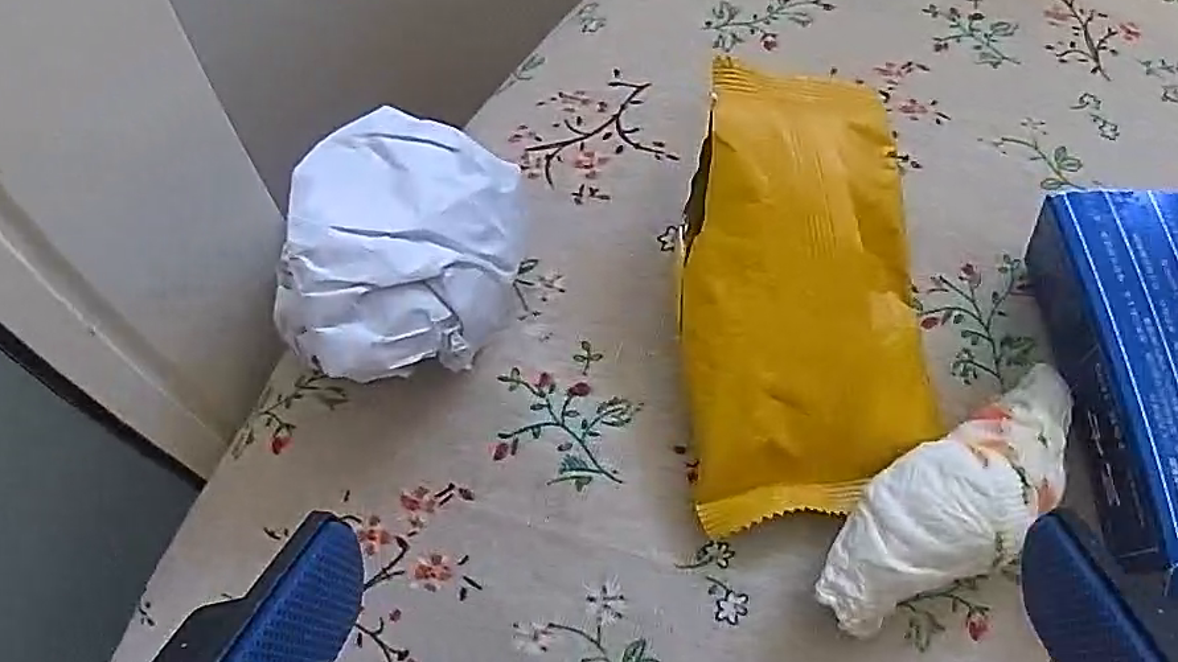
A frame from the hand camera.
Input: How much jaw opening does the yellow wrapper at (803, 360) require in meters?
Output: 0.064
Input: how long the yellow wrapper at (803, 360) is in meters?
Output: 0.122
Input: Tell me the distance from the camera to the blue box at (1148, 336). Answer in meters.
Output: 0.199
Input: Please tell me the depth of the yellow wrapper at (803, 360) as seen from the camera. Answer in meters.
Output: 0.209
